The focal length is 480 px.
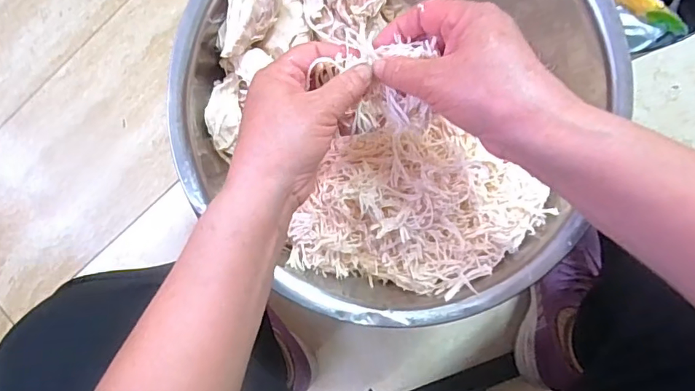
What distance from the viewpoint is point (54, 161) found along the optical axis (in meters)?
0.725

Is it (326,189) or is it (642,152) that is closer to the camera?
(642,152)

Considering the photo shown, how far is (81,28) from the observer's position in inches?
27.51

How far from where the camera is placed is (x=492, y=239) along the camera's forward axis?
1.285ft

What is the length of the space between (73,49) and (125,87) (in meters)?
0.108

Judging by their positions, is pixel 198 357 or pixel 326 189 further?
pixel 326 189

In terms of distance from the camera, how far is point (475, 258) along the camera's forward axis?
0.390 m

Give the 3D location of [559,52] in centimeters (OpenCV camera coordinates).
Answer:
(16.8, -11.6, 40.4)

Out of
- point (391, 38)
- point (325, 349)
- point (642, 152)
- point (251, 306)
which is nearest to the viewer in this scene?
point (642, 152)

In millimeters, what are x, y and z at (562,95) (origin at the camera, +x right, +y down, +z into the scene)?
(108, -52, 257)

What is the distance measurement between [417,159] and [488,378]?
0.500 meters

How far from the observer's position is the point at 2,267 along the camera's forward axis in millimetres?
728

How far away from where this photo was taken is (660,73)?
0.672 m

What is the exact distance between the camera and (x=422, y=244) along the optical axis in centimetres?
38.6

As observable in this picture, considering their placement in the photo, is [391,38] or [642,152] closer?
[642,152]

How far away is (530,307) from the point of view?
2.215ft

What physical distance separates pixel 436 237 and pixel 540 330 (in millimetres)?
322

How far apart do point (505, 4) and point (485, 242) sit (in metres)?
0.203

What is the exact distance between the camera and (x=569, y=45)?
15.29 inches

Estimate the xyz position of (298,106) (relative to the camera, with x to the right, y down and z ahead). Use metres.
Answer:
(-0.030, -0.053, 0.283)

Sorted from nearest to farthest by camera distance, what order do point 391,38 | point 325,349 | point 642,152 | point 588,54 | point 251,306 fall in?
point 642,152
point 251,306
point 391,38
point 588,54
point 325,349

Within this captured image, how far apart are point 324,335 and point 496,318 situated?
24.0 centimetres

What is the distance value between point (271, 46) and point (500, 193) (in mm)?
221
